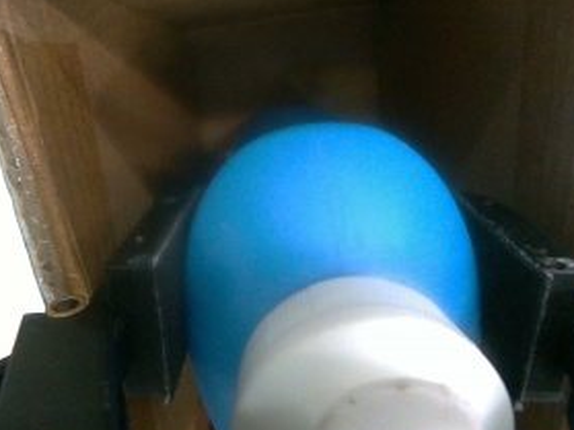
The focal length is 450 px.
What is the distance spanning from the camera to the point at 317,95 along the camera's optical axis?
224 millimetres

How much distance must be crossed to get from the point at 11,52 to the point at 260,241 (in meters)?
0.047

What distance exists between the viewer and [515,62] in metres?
0.100

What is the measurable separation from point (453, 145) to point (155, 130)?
0.093 meters

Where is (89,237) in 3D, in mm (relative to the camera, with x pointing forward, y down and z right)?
(71, 4, -32)

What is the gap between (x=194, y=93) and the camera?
211 millimetres

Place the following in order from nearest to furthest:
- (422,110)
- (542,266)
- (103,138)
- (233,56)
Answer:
1. (542,266)
2. (103,138)
3. (422,110)
4. (233,56)

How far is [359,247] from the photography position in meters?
0.071

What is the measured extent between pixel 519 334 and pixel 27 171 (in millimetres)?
84

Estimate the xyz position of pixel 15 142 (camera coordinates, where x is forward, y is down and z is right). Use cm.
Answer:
(6.7, -1.1, -4.1)

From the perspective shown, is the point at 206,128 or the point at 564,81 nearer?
the point at 564,81

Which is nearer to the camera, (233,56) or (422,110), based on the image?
(422,110)

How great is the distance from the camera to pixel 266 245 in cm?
7.3

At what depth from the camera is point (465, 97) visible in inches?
5.01

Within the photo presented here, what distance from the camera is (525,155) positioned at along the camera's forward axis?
0.327 feet

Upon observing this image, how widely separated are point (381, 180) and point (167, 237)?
38 millimetres

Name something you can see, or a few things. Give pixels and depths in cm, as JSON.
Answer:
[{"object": "blue bulb", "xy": [330, 237], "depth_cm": 7.1}]

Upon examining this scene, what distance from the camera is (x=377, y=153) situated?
3.17 inches
